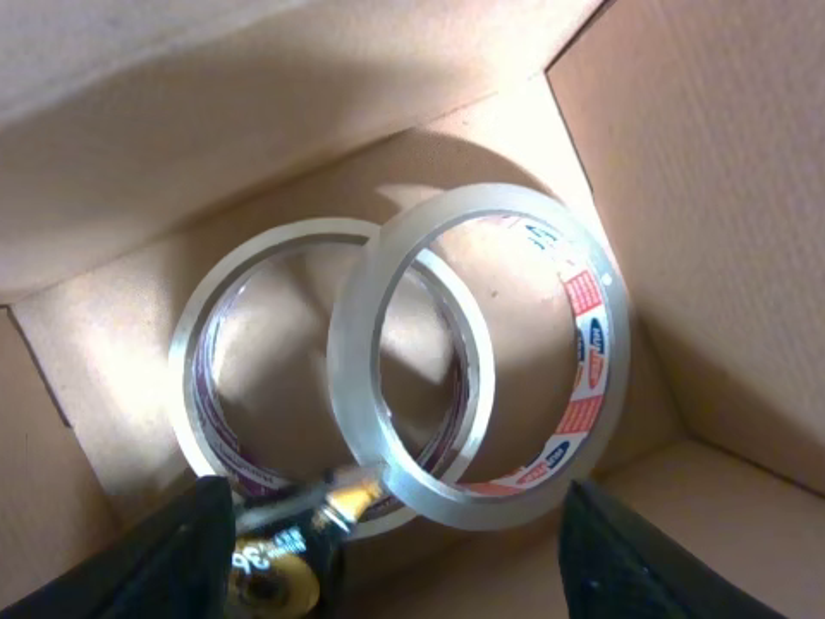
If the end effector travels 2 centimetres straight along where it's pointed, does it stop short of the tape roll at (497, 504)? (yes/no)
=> Yes.
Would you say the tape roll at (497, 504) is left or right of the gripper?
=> Right.
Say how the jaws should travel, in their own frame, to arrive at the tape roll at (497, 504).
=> Right: 2.8 centimetres, then down: 3.9 centimetres, then forward: 3.9 centimetres.
